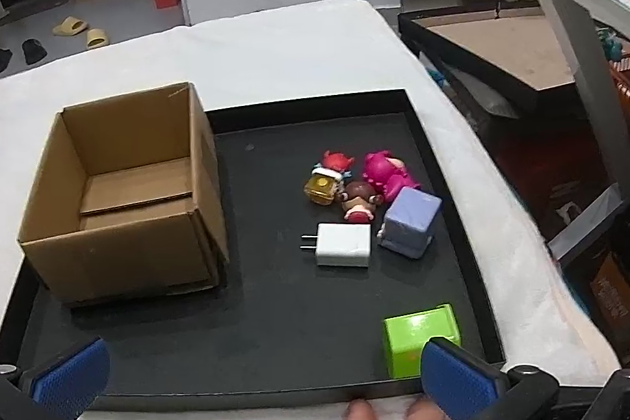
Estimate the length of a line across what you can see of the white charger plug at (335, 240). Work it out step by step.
Real size ≈ 3.8 cm
Endpoints: (335, 265), (336, 223)
Size in the image = √((336 - 335)² + (265 - 223)²) = 42 px
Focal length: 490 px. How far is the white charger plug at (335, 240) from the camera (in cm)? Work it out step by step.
Depth = focal length × real size / size in the image = 490 × 3.8 / 42 = 44.3 cm
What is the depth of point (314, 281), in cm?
41.4
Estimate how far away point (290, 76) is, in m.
0.67
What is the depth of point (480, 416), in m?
0.07
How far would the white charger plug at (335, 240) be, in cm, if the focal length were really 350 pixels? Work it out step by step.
Depth = focal length × real size / size in the image = 350 × 3.8 / 42 = 31.7 cm
